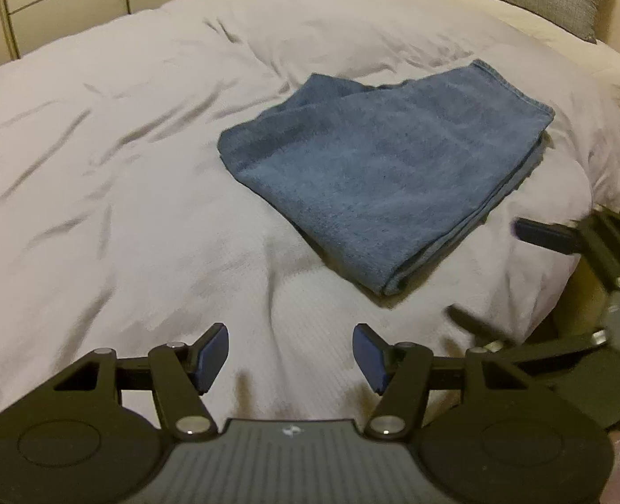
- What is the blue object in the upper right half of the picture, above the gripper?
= It is a folded denim garment that looks like a pair of jeans.
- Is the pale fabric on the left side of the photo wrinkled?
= Yes, it is wrinkled.
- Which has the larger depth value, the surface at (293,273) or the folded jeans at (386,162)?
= folded jeans at (386,162)
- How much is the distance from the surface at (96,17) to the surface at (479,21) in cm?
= 210.0
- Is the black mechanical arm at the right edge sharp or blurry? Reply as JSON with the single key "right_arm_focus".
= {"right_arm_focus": "blurry"}
